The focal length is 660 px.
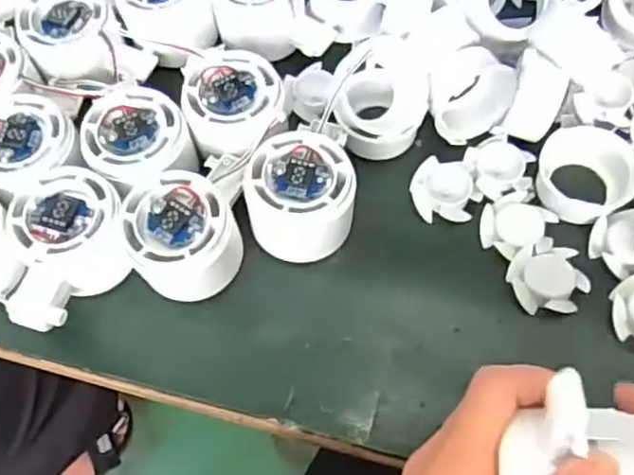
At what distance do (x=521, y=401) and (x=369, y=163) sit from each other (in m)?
0.196

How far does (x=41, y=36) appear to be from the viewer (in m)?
0.400

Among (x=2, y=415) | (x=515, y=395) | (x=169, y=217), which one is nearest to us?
(x=515, y=395)

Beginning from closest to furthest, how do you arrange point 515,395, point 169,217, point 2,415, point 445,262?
point 515,395, point 169,217, point 445,262, point 2,415

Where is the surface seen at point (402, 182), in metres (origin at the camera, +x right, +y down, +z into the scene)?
(0.052, -0.034, 0.402)

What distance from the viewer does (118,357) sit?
1.193 ft

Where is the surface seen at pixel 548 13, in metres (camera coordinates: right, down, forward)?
(0.135, -0.131, 0.388)

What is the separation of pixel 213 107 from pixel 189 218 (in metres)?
0.072

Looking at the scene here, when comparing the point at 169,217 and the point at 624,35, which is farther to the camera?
the point at 624,35

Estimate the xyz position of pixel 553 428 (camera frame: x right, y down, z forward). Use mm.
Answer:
(78, 63, 219)

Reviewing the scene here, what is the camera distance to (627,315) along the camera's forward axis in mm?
345

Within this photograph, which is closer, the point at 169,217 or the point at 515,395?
the point at 515,395

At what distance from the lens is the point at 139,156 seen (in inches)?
14.19

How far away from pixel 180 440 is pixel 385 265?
30.09 inches

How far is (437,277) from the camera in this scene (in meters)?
0.373

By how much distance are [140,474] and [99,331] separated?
0.734 metres

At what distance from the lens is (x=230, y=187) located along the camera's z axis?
1.225 ft

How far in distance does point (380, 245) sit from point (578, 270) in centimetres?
10.9

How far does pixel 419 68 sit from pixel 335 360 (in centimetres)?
17.7

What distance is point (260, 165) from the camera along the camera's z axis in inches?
13.87

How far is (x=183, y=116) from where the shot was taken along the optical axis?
1.233 feet

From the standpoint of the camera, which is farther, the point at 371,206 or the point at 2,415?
the point at 2,415

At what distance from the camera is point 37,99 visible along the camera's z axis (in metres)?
0.379
